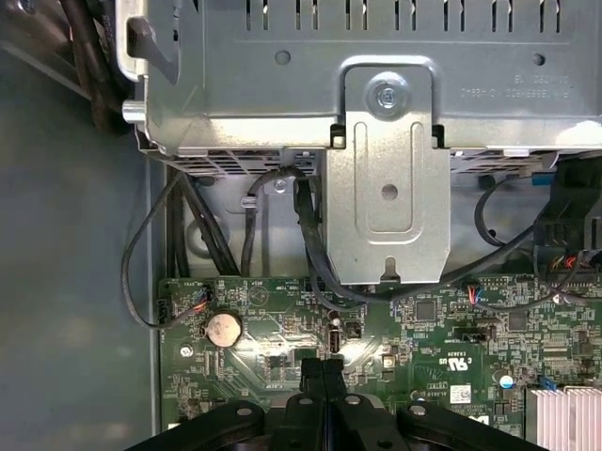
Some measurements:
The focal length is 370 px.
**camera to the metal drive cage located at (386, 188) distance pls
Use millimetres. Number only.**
145

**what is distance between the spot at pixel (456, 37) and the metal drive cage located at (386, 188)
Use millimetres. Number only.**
64

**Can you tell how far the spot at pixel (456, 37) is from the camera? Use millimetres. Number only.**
143

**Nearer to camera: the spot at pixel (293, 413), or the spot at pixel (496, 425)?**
spot at pixel (293, 413)

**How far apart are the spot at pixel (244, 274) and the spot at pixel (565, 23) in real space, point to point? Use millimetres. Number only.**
198

